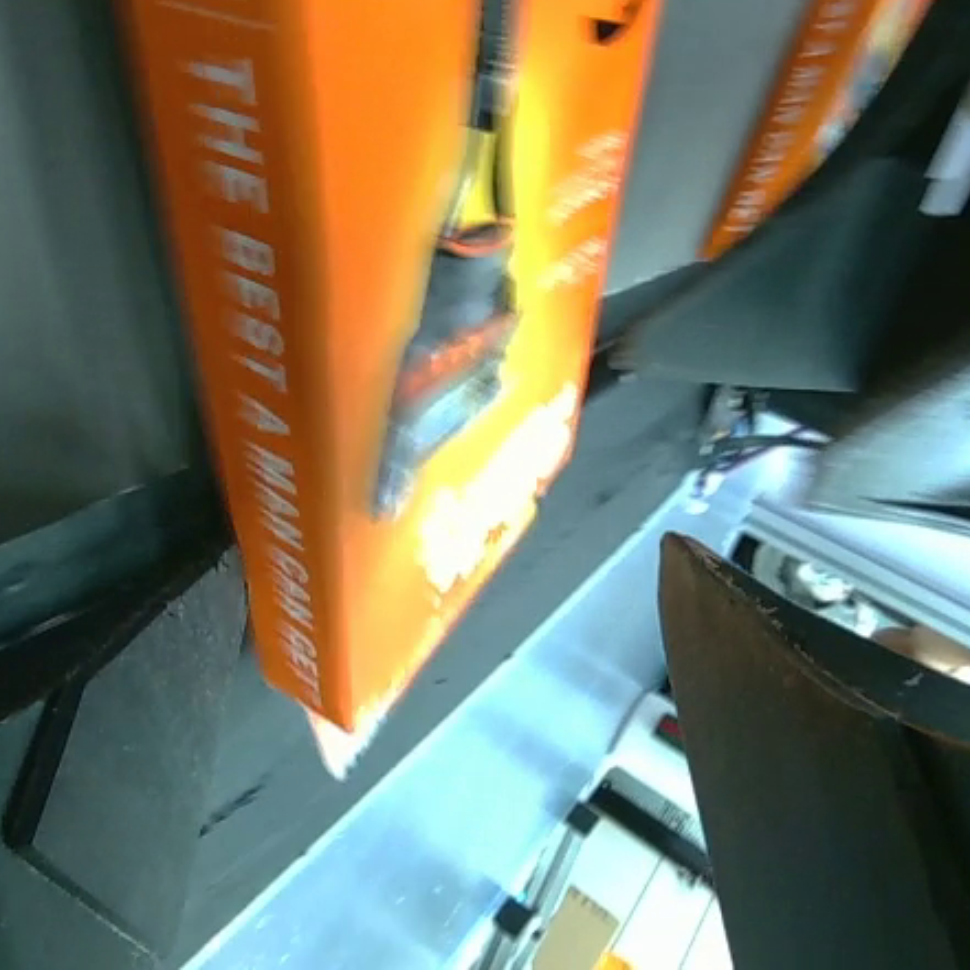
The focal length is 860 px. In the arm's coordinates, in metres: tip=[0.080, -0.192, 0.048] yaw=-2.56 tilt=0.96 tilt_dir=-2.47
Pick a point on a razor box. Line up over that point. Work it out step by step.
Razor box: at (390, 289)
Where the gripper would land: (405, 530)
Gap right in the picture ≈ 0.001 m
Gap up in the picture ≈ 0.051 m
Picture right, in the arm's axes = (cos(yaw), sin(yaw)) = (cos(-2.56), sin(-2.56)) = (-0.836, -0.549)
Picture up, in the arm's axes = (-sin(yaw), cos(yaw)) = (0.549, -0.836)
Move = gap right × picture right + gap up × picture up = 0.001 × (-0.836, -0.549) + 0.051 × (0.549, -0.836) = (0.027, -0.043) m
Target = tip + move = (0.080, -0.192) + (0.027, -0.043) = (0.107, -0.235) m
Distance to move = √(0.027² + (-0.043)²) = 0.051 m
Lined up before the move (within 0.02 m)? 0.051 ≥ 0.02, so no
